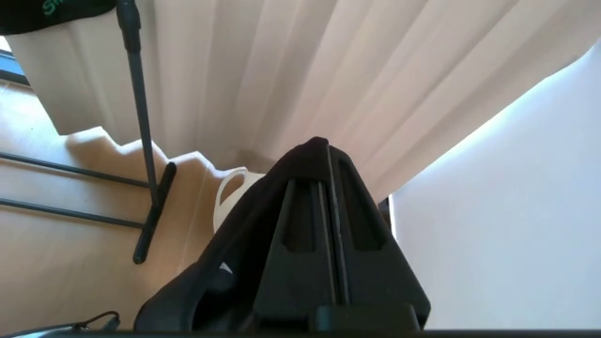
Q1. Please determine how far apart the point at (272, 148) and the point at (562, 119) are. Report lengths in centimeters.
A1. Approximately 86 centimeters.

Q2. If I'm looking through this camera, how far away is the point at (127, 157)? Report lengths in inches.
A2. Around 49 inches.

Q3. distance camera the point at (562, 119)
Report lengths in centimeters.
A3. About 73 centimeters from the camera.

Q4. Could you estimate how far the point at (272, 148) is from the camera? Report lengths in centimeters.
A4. 116 centimeters, roughly.

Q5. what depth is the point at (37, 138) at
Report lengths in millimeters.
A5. Around 1167 millimeters.

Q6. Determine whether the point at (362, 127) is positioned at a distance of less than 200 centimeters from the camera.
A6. yep

